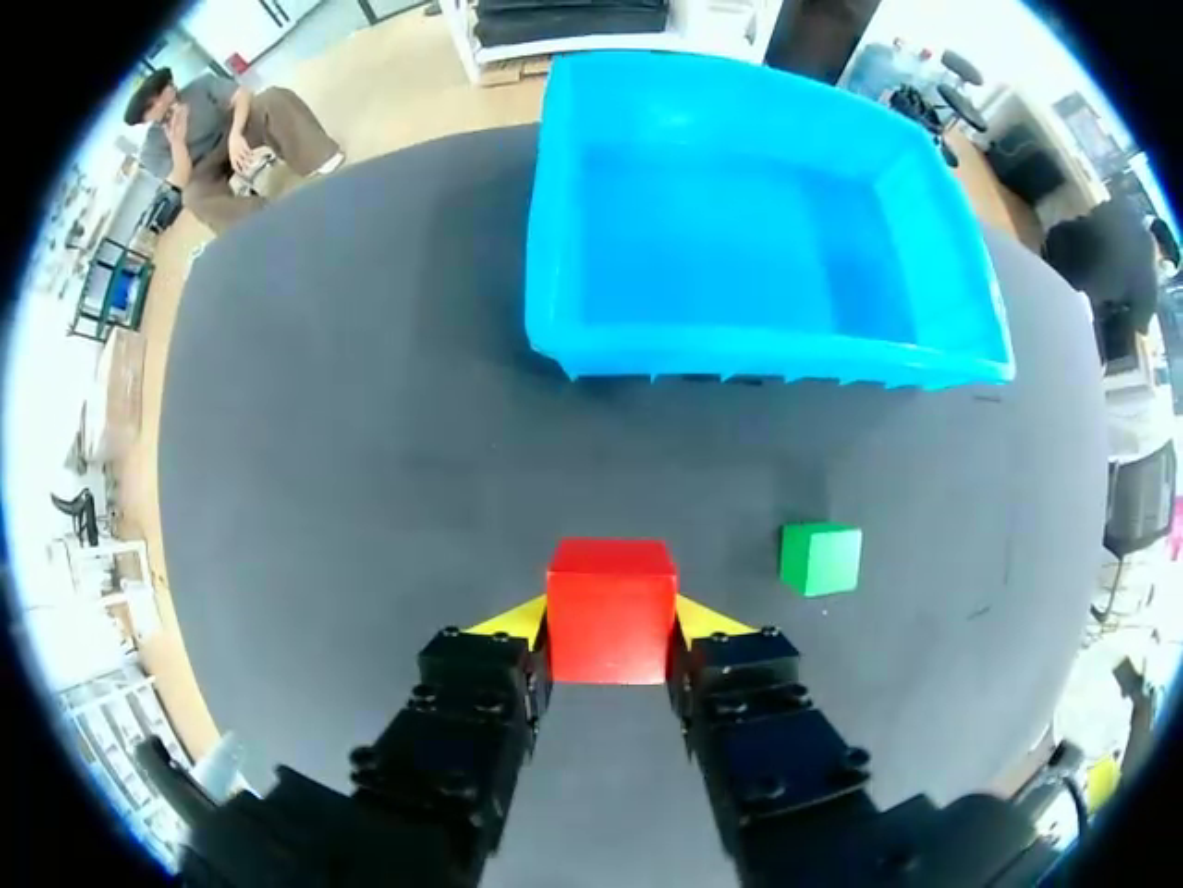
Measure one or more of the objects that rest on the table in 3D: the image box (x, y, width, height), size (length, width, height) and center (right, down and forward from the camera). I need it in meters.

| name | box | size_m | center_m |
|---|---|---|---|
| green cube | [780, 524, 81, 74] | [0.032, 0.031, 0.029] | [0.107, 0.052, 0.157] |

